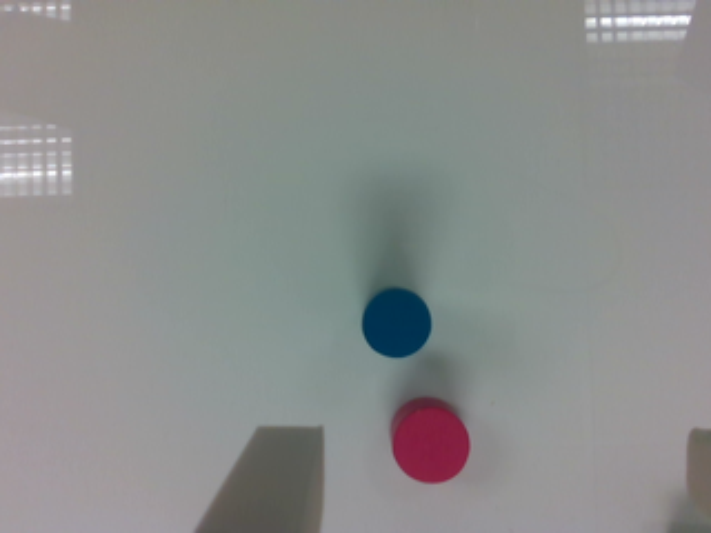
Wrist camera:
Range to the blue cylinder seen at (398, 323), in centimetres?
28.1 centimetres, roughly.

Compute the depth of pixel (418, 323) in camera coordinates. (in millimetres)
Pixel (418, 323) sits about 281 millimetres away.

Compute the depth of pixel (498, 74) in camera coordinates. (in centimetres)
Close to 33.7 centimetres.

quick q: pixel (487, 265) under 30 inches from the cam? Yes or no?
Yes

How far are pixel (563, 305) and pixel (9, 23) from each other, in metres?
Estimated: 0.308 metres.

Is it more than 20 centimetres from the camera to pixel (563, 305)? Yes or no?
Yes

